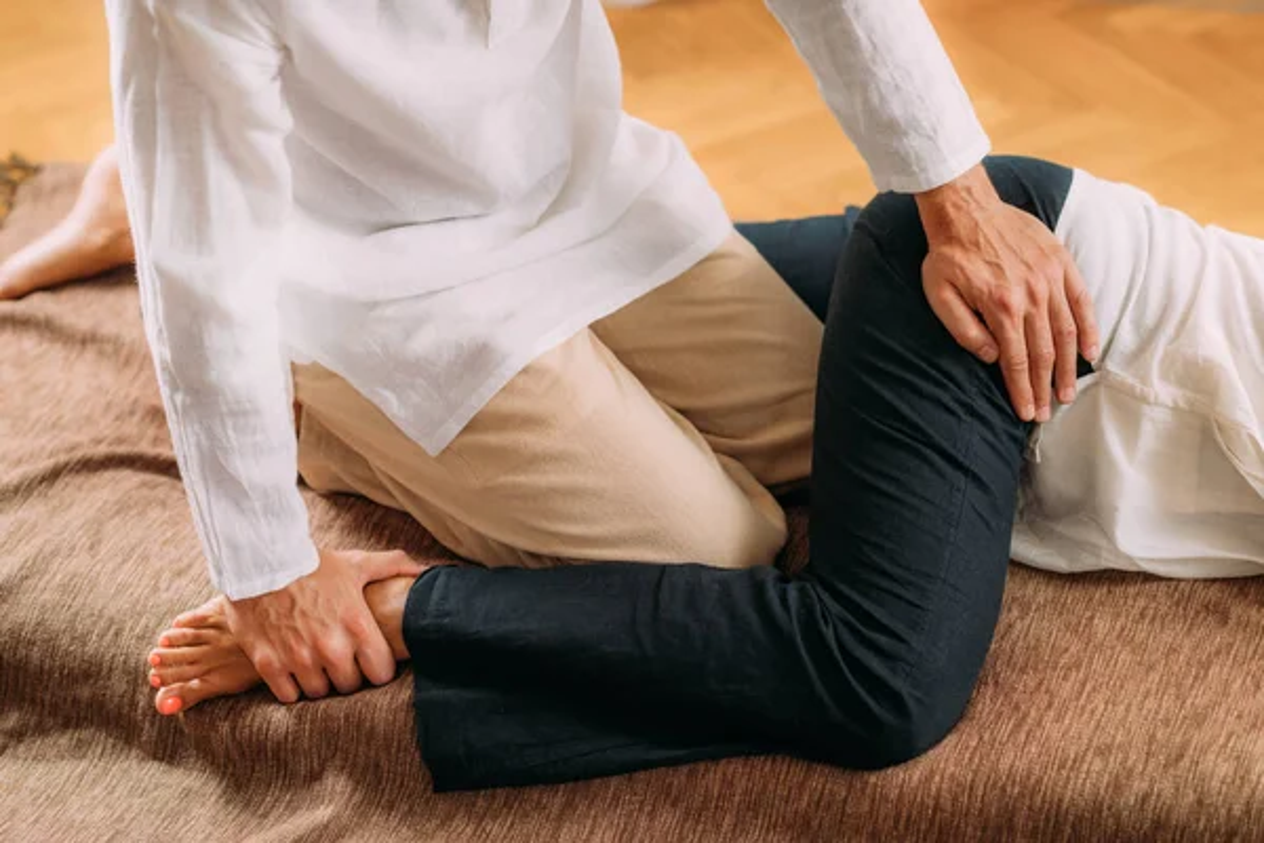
**How much is the width of the navy blue pants at pixel (765, 626)?**
0.43 metres

